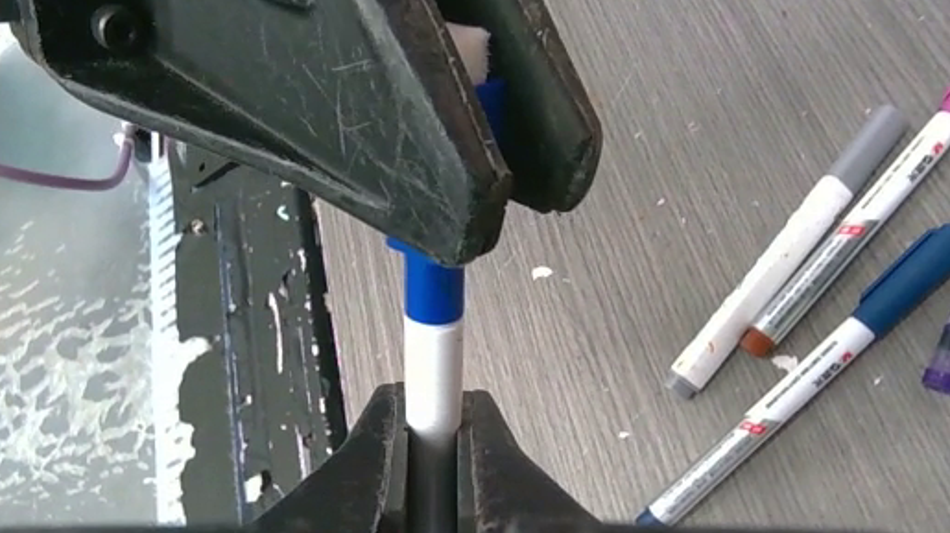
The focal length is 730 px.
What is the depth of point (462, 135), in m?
0.081
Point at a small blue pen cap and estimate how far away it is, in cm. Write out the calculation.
Pixel: (928, 262)
Opposite edges: (900, 257), (932, 292)
Size in pixels = sqrt((932 - 900)**2 + (292 - 257)**2) = 47 px
Physical size ~ 1.4 cm
Depth = focal length * physical size / size in pixels = 730 * 1.4 / 47 = 21.7 cm
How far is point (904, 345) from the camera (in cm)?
23.1
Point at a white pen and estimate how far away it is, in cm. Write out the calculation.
Pixel: (884, 128)
Opposite edges: (675, 391), (898, 111)
Size in pixels = sqrt((898 - 675)**2 + (391 - 111)**2) = 358 px
Physical size ~ 12.2 cm
Depth = focal length * physical size / size in pixels = 730 * 12.2 / 358 = 24.9 cm
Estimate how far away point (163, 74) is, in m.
0.112
